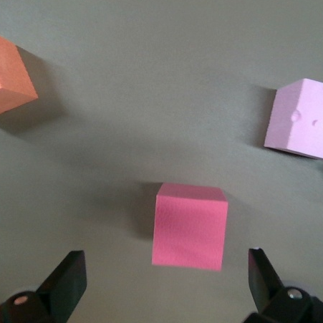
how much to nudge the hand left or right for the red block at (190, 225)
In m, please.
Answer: 0.015 metres right
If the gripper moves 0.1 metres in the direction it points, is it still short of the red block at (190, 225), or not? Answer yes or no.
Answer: no
